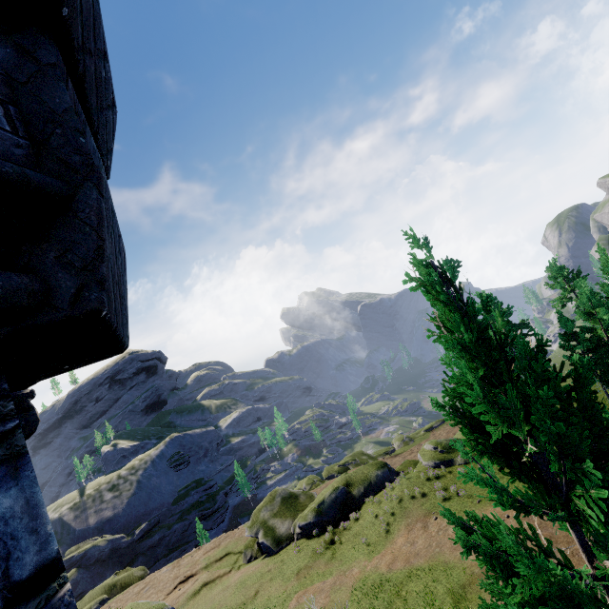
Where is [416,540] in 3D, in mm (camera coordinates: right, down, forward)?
(8543, 18067, 23266)

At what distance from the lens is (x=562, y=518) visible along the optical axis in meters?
3.84

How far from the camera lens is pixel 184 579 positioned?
44.6 m

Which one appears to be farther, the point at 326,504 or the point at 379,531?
the point at 326,504

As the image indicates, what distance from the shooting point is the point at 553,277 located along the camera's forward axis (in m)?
34.4

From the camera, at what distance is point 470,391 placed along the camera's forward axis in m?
3.88

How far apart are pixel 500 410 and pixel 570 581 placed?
5.39ft

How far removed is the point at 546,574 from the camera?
10.5 ft

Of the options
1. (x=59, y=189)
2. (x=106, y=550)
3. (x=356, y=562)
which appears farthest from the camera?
(x=106, y=550)

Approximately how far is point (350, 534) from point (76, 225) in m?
36.5

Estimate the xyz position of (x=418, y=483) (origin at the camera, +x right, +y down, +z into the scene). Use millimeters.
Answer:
(10567, 16669, 28297)

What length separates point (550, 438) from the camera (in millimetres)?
3428

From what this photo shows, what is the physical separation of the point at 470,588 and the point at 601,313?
2207cm

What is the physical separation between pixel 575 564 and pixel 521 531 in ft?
60.7

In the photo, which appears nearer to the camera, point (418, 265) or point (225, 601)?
point (418, 265)

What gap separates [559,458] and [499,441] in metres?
0.89

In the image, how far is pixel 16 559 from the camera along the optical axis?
3.48 ft

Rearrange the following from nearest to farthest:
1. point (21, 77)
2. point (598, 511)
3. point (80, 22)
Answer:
1. point (21, 77)
2. point (80, 22)
3. point (598, 511)

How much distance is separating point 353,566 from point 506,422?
29.2 meters

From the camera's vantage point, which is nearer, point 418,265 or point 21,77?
point 21,77

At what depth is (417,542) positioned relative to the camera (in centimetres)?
2302

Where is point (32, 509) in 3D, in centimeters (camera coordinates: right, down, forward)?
(-106, 80, 119)

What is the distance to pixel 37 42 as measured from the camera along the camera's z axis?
52.2 inches
